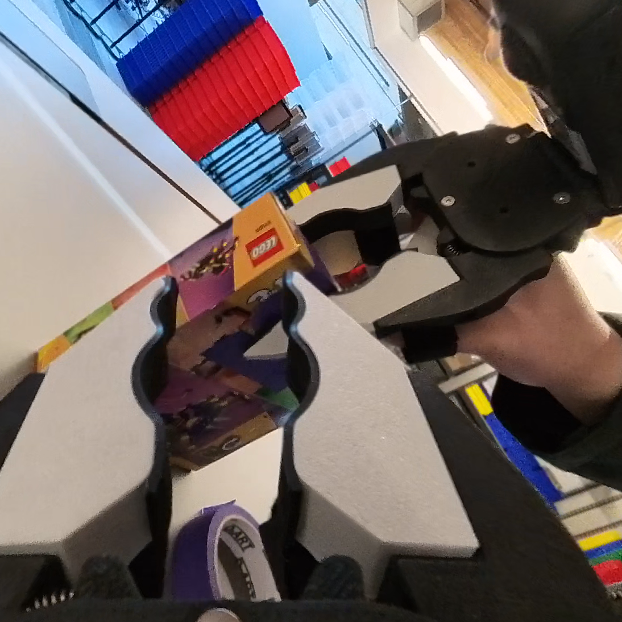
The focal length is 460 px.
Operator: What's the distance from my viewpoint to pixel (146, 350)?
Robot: About 9 centimeters from the camera.
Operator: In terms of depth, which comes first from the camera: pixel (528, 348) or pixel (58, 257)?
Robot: That would be pixel (528, 348).
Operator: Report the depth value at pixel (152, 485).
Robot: Its depth is about 7 centimeters.
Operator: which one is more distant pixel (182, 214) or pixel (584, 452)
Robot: Pixel (182, 214) is the farther one.
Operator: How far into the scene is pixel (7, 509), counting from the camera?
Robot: Looks like 6 centimeters.
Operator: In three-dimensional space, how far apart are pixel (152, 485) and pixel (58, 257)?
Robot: I'd say 28 centimeters.
